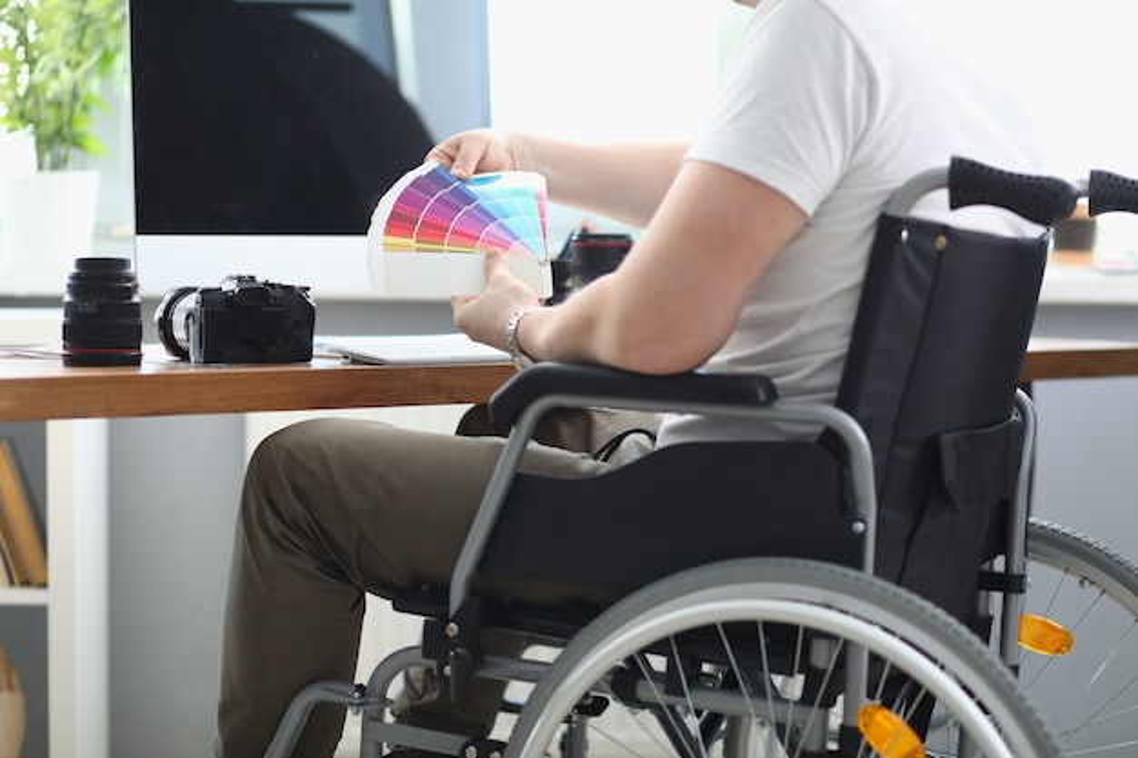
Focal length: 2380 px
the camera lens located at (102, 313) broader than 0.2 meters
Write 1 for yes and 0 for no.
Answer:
0
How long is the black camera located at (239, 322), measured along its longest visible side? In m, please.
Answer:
0.18
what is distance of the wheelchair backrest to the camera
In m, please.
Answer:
2.37
